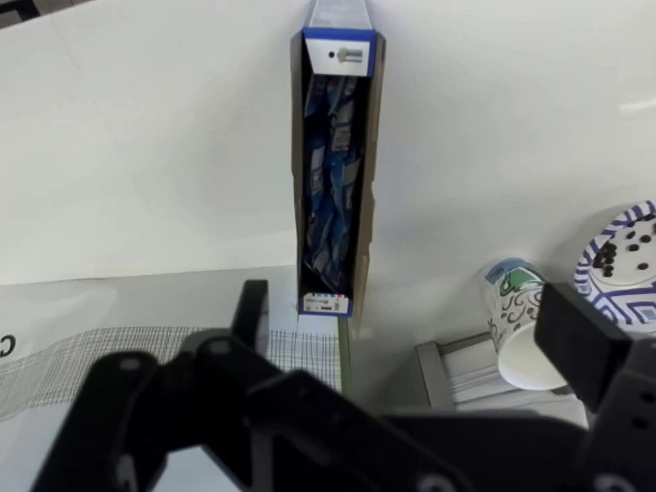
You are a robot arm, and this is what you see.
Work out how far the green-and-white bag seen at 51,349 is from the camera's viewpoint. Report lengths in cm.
45.4
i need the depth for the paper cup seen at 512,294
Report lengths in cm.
47.0
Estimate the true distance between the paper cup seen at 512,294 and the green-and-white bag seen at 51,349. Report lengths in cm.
42.9
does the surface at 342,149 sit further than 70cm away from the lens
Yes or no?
No
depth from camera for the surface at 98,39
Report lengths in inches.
15.4
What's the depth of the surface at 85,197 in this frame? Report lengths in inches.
18.3
